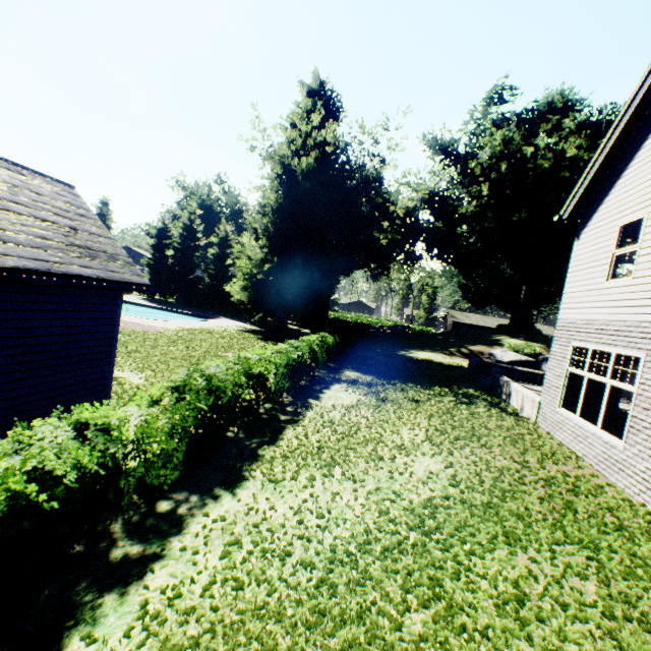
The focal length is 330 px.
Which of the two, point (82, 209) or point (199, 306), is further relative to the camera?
point (199, 306)

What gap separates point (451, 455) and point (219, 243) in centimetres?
4282

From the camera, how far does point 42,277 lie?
6.09m

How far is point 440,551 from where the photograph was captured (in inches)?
177

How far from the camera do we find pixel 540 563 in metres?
4.36

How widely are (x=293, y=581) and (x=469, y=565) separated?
7.33 ft

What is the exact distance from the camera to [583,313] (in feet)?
30.3

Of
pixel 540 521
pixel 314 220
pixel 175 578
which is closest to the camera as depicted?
pixel 175 578

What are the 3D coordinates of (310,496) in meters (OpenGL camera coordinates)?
(-0.26, -3.04, -5.77)

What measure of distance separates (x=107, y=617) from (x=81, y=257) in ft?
21.9

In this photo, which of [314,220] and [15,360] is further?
[314,220]

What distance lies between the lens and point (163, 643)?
10.2 ft

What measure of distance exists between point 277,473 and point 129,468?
2.73 metres

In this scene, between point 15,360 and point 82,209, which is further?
point 82,209

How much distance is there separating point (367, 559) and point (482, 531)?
190cm

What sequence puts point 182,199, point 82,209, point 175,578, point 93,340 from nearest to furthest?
point 175,578, point 93,340, point 82,209, point 182,199

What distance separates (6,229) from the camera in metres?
6.03

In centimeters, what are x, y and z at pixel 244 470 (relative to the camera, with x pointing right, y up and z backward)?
(-162, -290, -652)

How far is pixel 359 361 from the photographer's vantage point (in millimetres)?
22906

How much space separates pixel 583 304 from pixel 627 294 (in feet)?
5.68

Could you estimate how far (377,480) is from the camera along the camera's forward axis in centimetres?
640

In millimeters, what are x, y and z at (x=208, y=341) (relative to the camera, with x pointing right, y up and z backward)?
(-7557, -1014, -20938)

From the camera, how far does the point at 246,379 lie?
26.5ft
